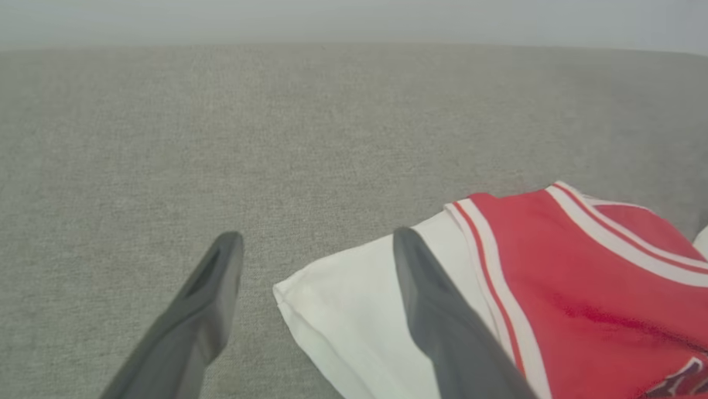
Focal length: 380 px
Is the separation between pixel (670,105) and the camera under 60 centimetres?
Yes
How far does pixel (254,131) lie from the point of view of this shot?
28.1 centimetres
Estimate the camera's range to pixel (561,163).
30.3 centimetres
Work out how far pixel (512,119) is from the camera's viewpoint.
33.2 centimetres
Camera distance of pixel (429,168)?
27.9 centimetres
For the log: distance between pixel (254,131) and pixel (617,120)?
32.7 centimetres
